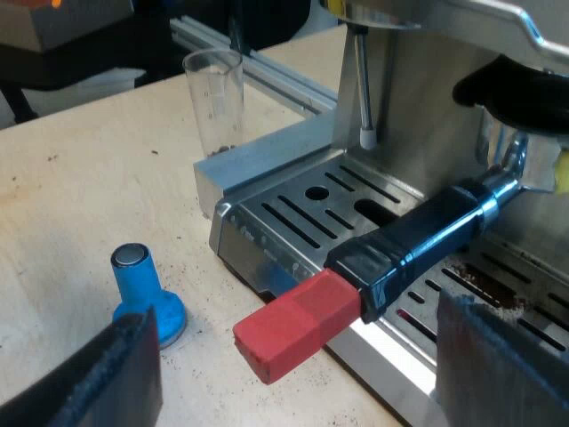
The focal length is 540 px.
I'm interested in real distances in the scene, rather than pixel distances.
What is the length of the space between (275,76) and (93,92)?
117.3 cm

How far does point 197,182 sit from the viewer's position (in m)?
0.477

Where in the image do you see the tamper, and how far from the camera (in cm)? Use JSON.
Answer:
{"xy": [146, 297], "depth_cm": 36.3}

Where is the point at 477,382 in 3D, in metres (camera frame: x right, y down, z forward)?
(0.032, 0.028, 0.096)

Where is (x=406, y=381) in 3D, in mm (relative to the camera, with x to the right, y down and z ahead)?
(63, 87, 302)

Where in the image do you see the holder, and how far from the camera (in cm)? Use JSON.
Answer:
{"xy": [428, 236], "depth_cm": 22.6}

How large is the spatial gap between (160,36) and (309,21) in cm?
70.7

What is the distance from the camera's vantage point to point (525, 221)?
1.159 ft

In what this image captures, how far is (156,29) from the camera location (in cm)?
109.3

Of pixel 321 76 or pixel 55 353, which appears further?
pixel 321 76

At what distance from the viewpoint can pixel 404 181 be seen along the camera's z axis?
1.393 feet

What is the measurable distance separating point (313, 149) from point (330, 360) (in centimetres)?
19.4

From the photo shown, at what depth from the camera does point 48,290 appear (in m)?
0.428

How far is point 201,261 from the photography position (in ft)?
1.466

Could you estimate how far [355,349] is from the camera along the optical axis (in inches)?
13.12

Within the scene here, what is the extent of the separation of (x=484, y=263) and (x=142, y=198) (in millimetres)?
317

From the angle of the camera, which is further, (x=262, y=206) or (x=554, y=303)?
(x=262, y=206)

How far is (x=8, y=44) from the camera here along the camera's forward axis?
40.58 inches
